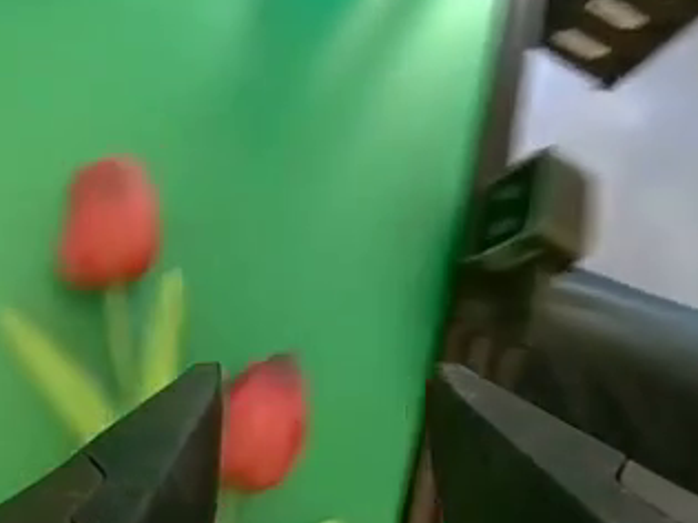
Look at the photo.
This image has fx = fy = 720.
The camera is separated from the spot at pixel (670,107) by 2.029 metres.
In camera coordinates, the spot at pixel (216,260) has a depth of 0.276 metres.
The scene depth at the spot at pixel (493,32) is 0.417 metres.
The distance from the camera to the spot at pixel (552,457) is 0.076 metres.
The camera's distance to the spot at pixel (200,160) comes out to 0.291 metres.
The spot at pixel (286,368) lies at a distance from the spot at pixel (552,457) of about 0.165 metres.
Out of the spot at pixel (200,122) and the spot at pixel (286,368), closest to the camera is the spot at pixel (286,368).
